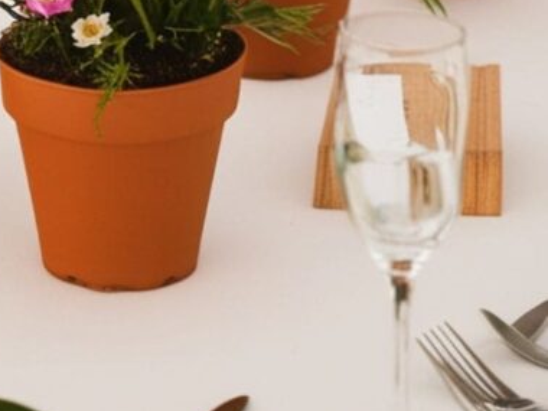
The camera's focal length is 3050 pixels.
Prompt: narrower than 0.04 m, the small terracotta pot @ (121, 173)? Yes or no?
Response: no

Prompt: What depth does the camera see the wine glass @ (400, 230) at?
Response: 1.18 m

